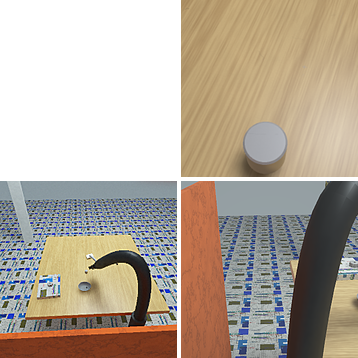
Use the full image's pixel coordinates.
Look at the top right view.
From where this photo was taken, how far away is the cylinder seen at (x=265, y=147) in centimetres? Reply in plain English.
Depth: 16 cm.
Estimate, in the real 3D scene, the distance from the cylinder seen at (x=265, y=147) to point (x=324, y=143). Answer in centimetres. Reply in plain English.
4 cm or so.
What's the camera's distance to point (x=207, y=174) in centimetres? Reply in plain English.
Close to 17 cm.
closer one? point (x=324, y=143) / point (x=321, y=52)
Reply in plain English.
point (x=324, y=143)
